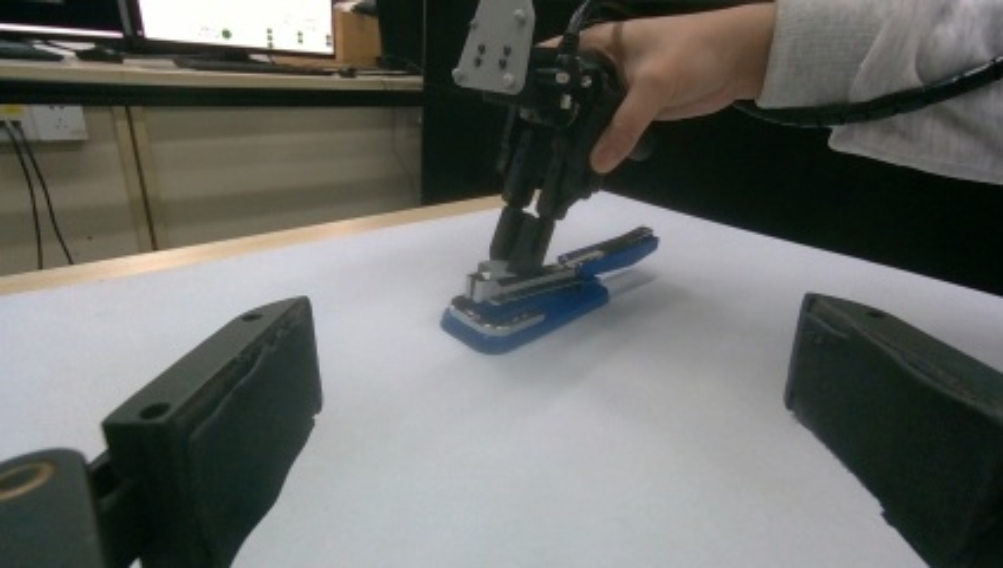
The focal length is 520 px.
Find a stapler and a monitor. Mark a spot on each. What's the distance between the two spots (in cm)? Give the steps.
Stapler: pixel (533, 304), depth ≈ 35.3 cm
Monitor: pixel (230, 24), depth ≈ 129.0 cm
Gap in the image plane ≈ 97.5 cm
Depth gap = 129.0 - 35.3 = 93.7 cm
Straight-line distance = √(gap in the image plane² + depth gap²) = √(97.5² + 93.7²) = 135.2 cm
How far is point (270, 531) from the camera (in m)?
0.193
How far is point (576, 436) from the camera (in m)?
0.259
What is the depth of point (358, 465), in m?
0.228
